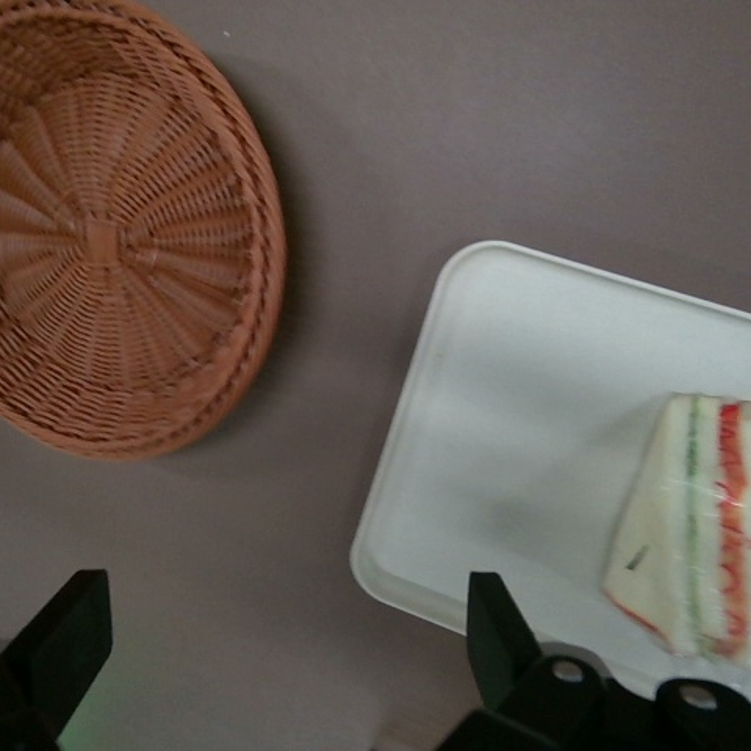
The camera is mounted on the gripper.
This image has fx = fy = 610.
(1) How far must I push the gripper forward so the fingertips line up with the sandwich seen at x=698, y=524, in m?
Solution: about 0.147 meters
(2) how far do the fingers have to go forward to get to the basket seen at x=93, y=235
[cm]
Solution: about 28.6 centimeters
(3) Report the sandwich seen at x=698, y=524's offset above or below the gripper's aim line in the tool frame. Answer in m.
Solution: 0.047 meters down
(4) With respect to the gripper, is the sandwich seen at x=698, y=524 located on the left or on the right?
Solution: right
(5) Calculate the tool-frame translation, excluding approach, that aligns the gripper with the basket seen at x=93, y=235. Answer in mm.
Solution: 160 millimeters left and 111 millimeters up
